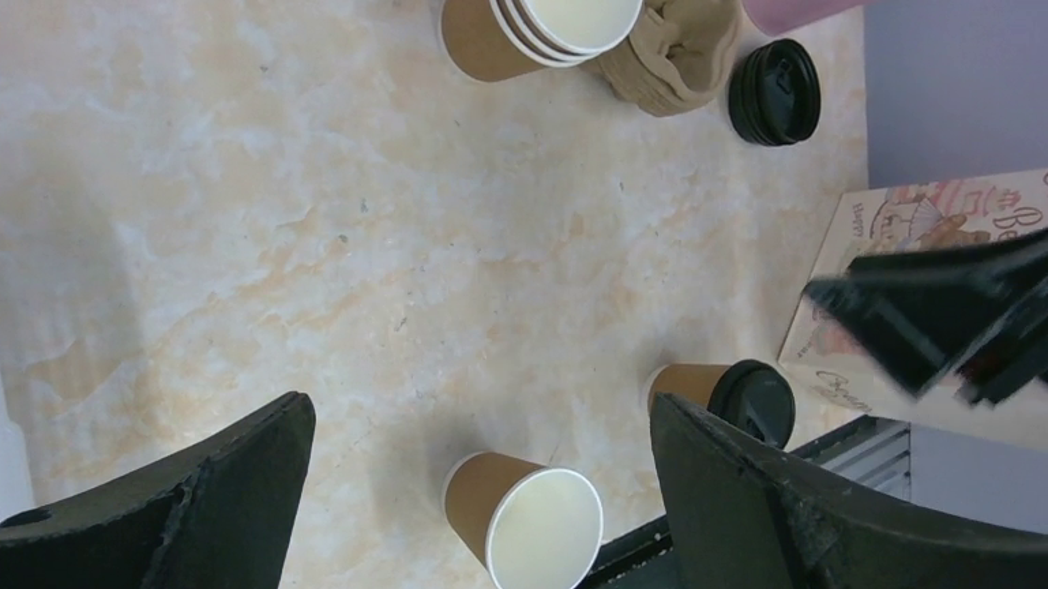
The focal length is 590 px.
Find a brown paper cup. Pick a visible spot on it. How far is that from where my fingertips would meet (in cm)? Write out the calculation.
Where the fingertips would meet: at (479, 404), depth ≈ 14.9 cm
Brown paper cup: at (524, 507), depth ≈ 38.0 cm
Forward = object depth - fingertip depth = 38.0 - 14.9 = 23.1 cm
Right of the fingertips ≈ 2.8 cm
Down from the fingertips ≈ 9.7 cm
Total distance = √(forward² + right² + down²) = √(23.1² + 2.8² + 9.7²) = 25.2 cm
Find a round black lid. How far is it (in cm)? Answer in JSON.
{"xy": [752, 401], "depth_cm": 44.0}
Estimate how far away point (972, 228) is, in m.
0.527
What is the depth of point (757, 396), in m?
0.443
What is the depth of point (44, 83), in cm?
29.8
